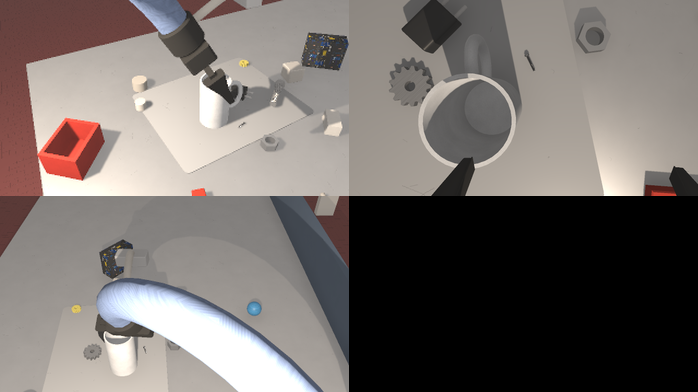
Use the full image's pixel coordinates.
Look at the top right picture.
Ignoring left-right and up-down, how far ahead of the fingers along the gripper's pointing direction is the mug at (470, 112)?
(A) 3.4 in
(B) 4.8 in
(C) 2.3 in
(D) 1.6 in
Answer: B
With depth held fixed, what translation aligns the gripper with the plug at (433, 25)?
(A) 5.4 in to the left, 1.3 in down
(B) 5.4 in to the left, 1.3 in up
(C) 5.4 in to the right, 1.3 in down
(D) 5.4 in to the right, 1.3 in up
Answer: B
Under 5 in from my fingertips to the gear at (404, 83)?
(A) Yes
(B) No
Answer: B
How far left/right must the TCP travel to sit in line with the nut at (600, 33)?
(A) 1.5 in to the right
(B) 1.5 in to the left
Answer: A
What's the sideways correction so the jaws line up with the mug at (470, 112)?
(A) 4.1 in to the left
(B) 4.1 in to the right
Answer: A
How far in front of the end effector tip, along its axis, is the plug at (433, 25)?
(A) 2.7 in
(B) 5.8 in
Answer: B
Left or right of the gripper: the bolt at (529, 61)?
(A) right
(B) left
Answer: B
